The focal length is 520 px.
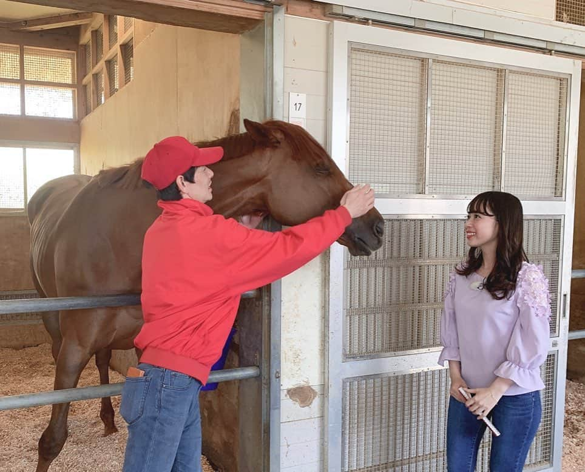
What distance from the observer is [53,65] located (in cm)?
777

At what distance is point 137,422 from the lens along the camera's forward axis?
125 cm

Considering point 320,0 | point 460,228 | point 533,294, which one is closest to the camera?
point 533,294

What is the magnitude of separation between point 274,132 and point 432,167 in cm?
81

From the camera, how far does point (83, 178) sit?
373 cm

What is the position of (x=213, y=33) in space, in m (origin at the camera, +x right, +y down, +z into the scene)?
(-0.36, -0.94, 2.39)

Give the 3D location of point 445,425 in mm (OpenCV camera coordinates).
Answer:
(673, 837, 2281)

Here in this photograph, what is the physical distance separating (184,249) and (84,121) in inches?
266

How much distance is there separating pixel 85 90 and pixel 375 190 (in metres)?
6.92

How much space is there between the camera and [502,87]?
228cm

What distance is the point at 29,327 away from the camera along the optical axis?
512 centimetres

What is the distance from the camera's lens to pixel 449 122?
86.2 inches

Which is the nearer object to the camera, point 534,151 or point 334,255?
point 334,255

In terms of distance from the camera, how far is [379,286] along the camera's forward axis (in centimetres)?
211

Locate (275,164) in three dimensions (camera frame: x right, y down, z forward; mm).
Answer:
(-55, -237, 1707)

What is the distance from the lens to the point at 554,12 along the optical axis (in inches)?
94.2

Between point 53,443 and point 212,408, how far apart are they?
83 cm

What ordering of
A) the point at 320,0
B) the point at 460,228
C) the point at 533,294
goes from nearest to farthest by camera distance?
the point at 533,294 → the point at 320,0 → the point at 460,228

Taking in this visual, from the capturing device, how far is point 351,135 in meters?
2.00

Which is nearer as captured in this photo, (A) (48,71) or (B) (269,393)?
(B) (269,393)

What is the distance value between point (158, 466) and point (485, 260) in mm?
1133

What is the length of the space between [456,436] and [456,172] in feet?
3.58

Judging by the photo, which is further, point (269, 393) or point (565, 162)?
point (565, 162)
